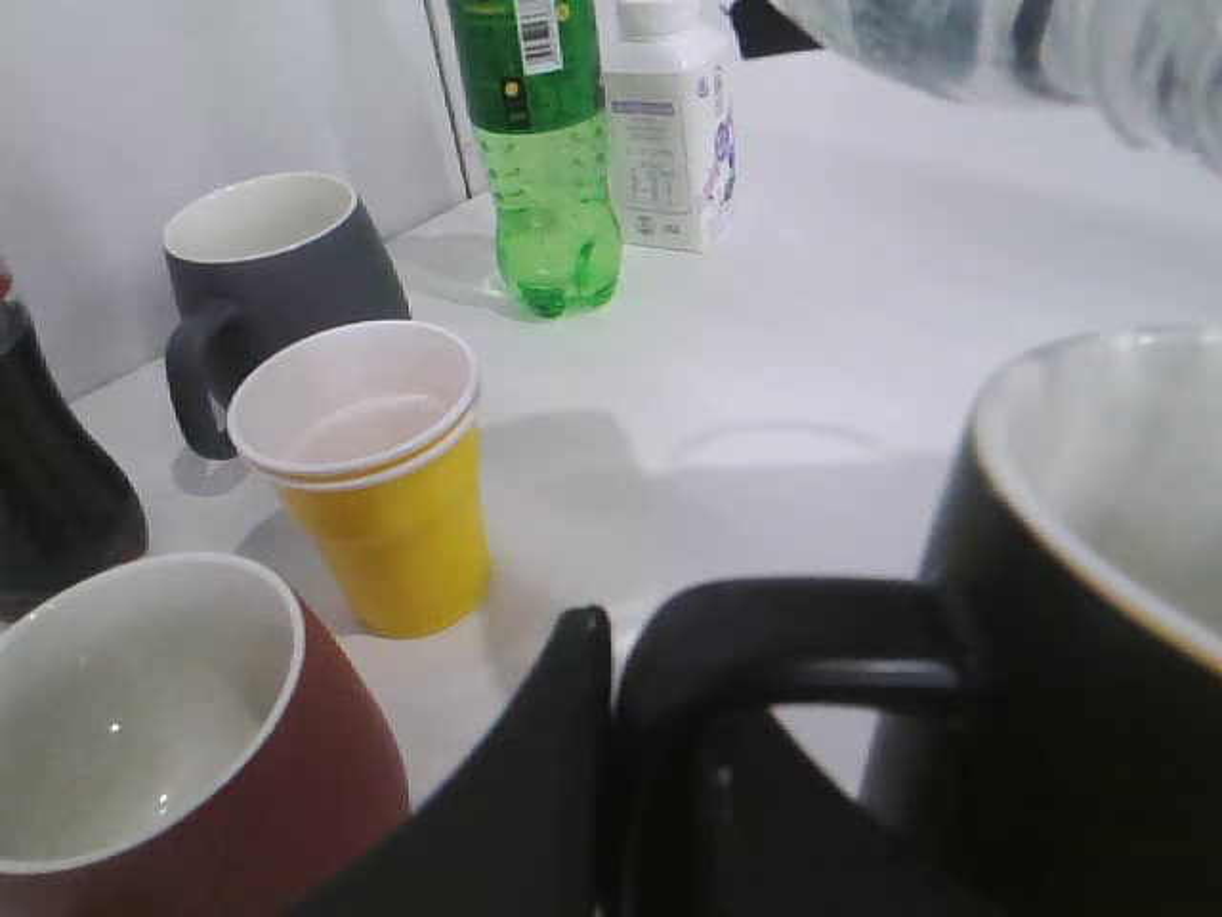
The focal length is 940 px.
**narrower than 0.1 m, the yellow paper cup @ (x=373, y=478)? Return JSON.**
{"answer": true}

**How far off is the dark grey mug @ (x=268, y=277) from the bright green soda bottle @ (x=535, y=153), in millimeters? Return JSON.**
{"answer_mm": 135}

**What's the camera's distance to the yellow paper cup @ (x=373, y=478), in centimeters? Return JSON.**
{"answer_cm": 25.7}

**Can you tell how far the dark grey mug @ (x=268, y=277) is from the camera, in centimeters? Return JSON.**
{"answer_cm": 36.1}

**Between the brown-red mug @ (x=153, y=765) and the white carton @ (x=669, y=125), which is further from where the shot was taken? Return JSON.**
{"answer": "white carton"}

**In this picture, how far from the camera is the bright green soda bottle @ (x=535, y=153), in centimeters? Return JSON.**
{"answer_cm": 42.8}

